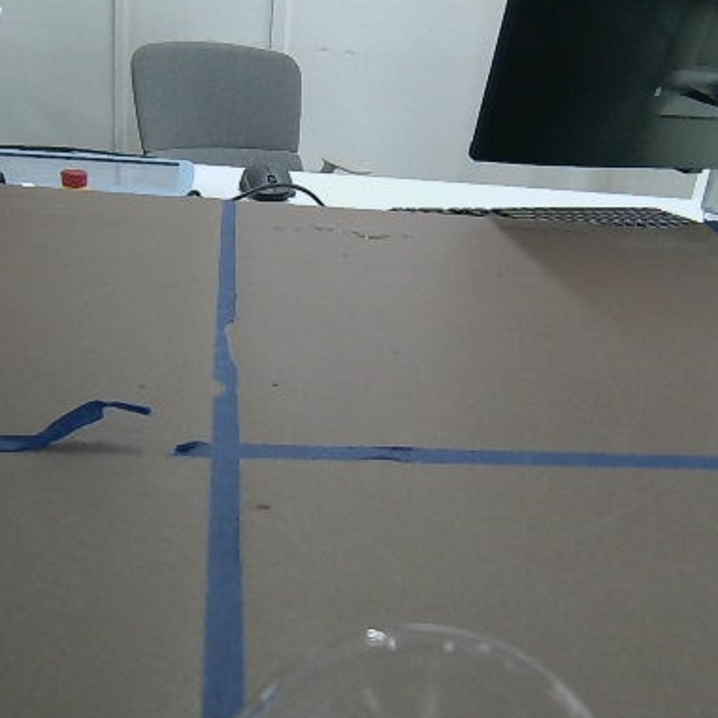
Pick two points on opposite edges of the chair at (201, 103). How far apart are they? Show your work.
True span: about 42.3 cm
Edge pixels: (134, 100), (300, 108)
Span in the image = sqrt((300 - 134)^2 + (108 - 100)^2) = 166 px
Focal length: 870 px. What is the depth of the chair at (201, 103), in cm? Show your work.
Depth = focal length * true span / span in the image = 870 * 42.3 / 166 = 221.7 cm
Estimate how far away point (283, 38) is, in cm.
243.6
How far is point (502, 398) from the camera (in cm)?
38.3
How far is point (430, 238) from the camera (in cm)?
63.6
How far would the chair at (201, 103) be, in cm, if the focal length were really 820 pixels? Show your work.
Depth = focal length * true span / span in the image = 820 * 42.3 / 166 = 209.0 cm
